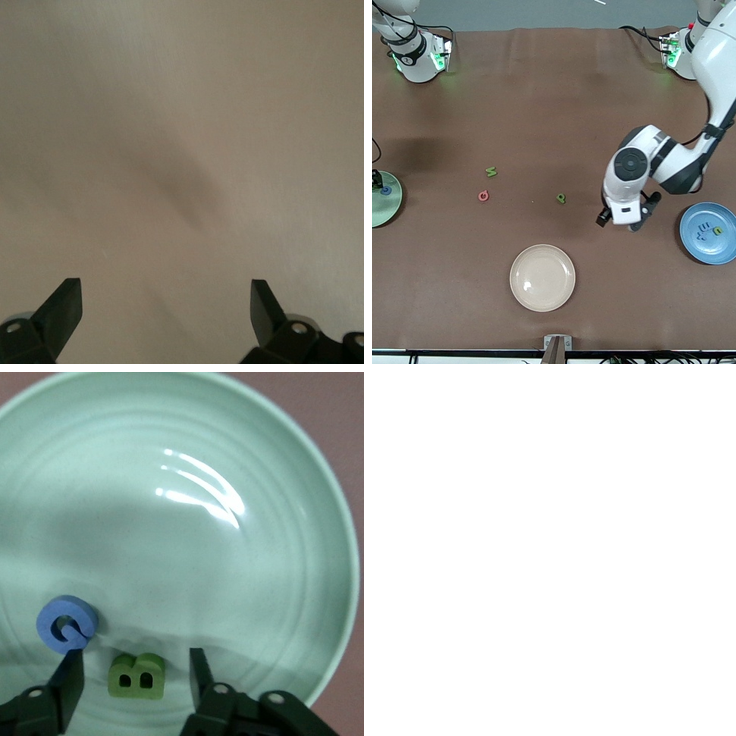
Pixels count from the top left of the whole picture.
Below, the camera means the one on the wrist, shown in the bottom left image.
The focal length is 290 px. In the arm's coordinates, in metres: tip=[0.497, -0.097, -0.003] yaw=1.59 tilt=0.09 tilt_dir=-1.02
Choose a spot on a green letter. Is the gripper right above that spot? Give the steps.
Green letter: pixel (135, 675)
Going straight down, the gripper lands at: (135, 662)
Gap right in the image: about 0.002 m
Gap up in the image: about -0.001 m
Image right, in the arm's axes = (cos(yaw), sin(yaw)) = (cos(1.59), sin(1.59)) = (-0.019, 1.000)
Image up, in the arm's axes = (-sin(yaw), cos(yaw)) = (-1.000, -0.019)
Move = gap right * image right + gap up * image up = 0.002 * (-0.019, 1.000) + (-0.001) * (-1.000, -0.019) = (0.001, 0.002) m
Goal = tip + move = (0.497, -0.097) + (0.001, 0.002) = (0.498, -0.095) m
Distance to move = sqrt(0.001^2 + 0.002^2) = 0.002 m
Lined up (within 0.02 m)? 0.002 < 0.02, so yes
